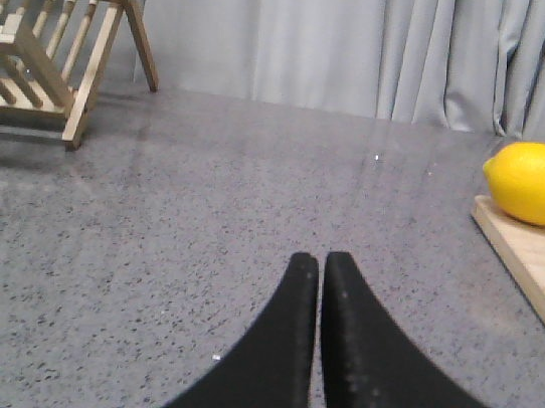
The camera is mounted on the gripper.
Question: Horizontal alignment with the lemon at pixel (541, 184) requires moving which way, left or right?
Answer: Right

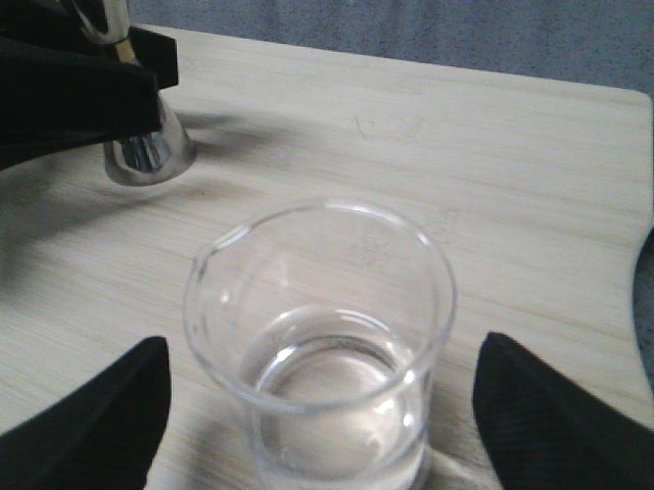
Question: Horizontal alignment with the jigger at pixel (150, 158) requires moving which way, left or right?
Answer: Left

